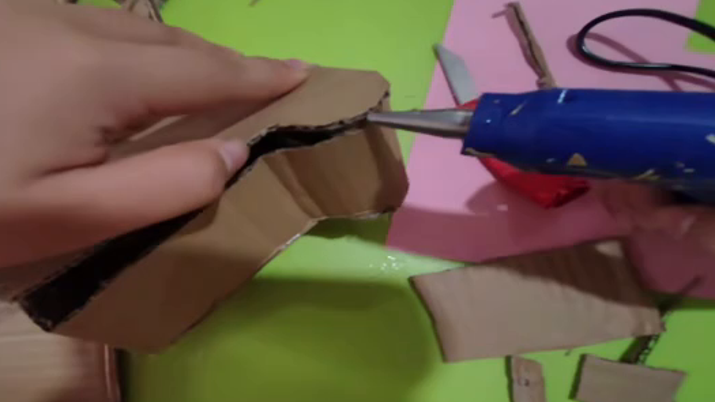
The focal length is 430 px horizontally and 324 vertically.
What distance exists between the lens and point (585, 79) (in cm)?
23.7

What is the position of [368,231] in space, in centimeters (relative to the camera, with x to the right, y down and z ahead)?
(0.4, 2.0, 20.9)

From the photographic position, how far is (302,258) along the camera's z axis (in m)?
0.20

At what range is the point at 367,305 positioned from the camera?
0.20 metres

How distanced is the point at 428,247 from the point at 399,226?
0.060ft

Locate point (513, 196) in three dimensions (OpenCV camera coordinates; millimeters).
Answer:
(67, -1, 217)

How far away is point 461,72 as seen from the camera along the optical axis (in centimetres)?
23.3

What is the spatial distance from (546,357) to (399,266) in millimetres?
79

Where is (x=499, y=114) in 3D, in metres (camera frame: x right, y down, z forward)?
(0.030, -0.025, 0.112)

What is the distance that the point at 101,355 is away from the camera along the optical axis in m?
0.17

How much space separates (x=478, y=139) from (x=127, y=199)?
84mm

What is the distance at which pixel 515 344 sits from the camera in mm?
200

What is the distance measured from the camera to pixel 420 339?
196mm

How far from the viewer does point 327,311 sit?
0.639 feet

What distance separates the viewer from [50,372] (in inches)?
6.58
